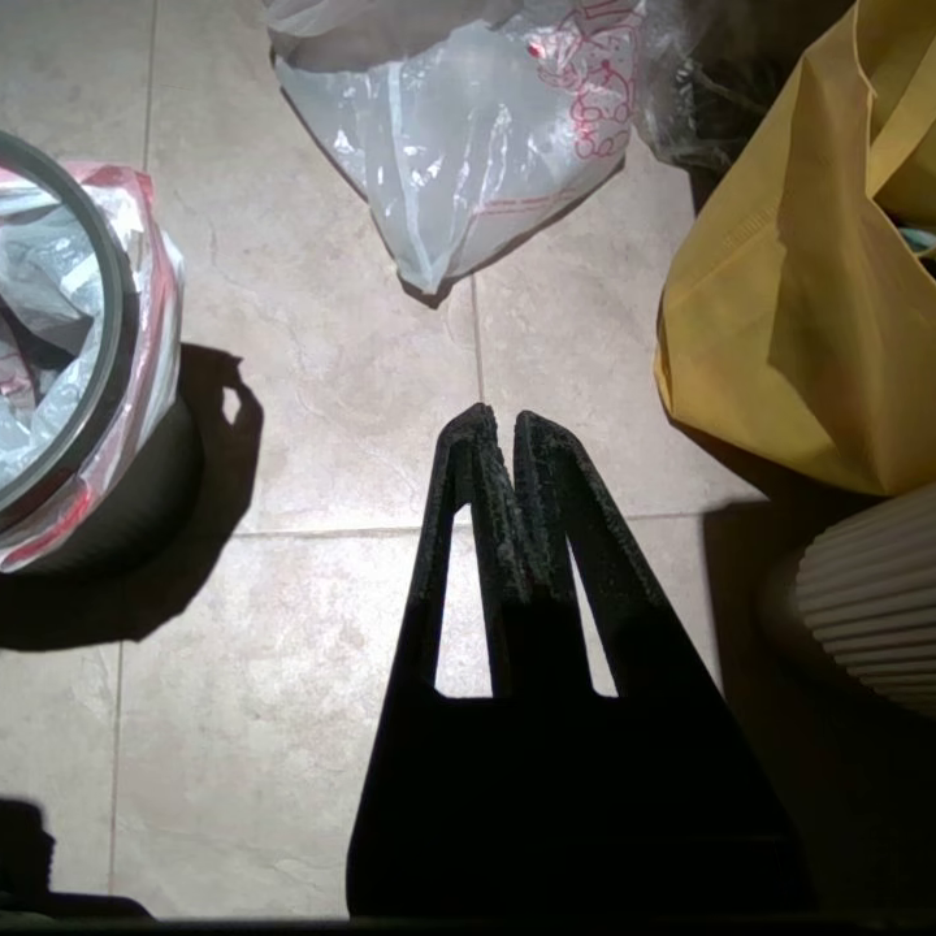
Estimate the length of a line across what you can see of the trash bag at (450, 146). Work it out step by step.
Physical size ≈ 26.6 cm
Opposite edges: (321, 146), (625, 146)
Size in pixels = 625 - 321 = 304 px
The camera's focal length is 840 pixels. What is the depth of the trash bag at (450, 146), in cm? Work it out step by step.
Depth = focal length * physical size / size in pixels = 840 * 26.6 / 304 = 73.5 cm
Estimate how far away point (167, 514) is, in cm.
64.3
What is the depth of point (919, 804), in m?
0.633
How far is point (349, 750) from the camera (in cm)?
64.1
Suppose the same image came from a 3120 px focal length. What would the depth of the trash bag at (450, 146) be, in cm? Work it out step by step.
Depth = focal length * physical size / size in pixels = 3120 * 26.6 / 304 = 273.0 cm
